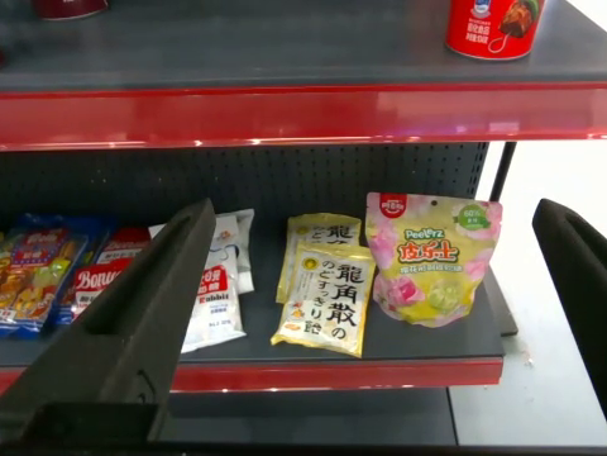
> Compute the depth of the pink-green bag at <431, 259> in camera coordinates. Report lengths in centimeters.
About 55.1 cm.
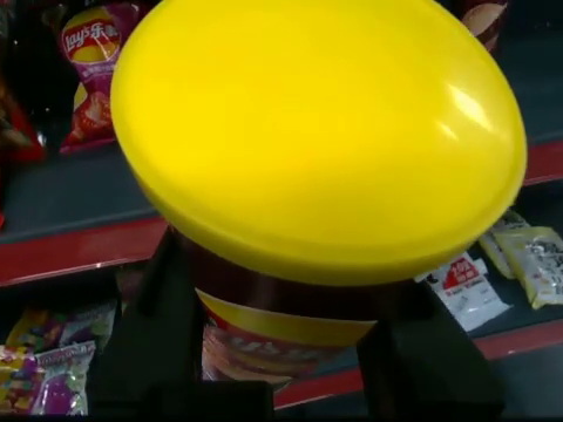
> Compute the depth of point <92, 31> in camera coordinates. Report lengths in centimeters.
About 44.4 cm.
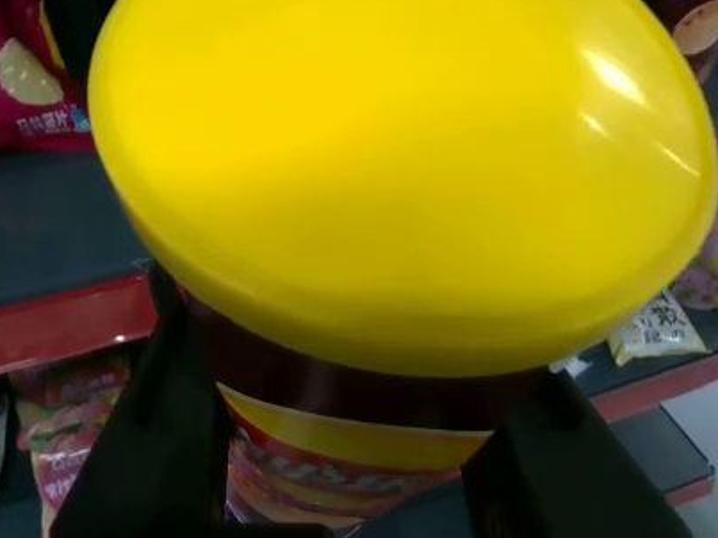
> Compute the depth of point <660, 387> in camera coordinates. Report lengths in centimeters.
About 83.3 cm.
